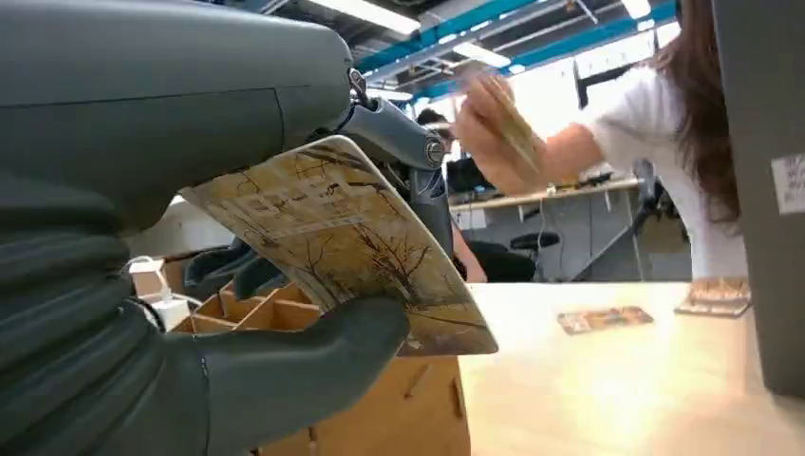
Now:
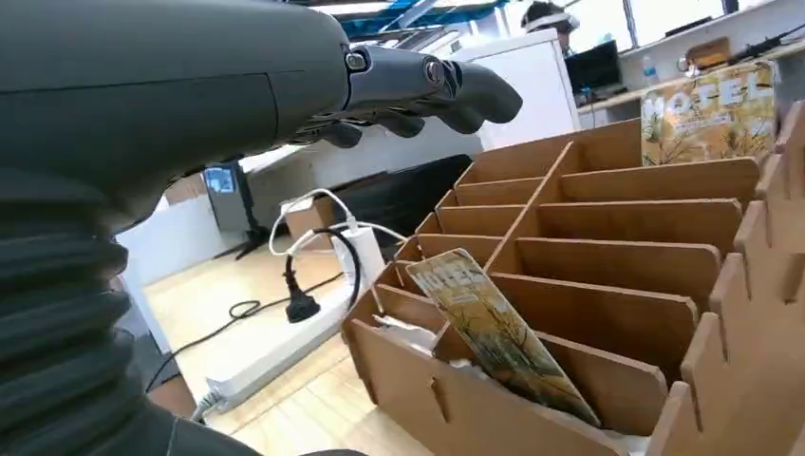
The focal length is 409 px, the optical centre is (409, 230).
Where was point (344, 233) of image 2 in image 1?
[156, 304]
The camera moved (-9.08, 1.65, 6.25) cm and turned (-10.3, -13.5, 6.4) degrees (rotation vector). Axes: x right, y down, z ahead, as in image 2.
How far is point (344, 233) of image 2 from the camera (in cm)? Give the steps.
In image 1: (156, 304)
Lens distortion: small
Without the rotation = (156, 304) rotated by (10.3, 13.5, -6.4) degrees = (282, 245)
Disparity in x = 282 - 344 = -62 px
Pixels from centre = 282 - 409 = -127 px
Depth = (focal length · move right - pixels from centre · move ahead) / disparity = (409 · (-9.08) - (-127) · 6.25) / (-62) = (-3713.72 - (-793.75)) / (-62) = -2919.97 / (-62) = 47.1 cm
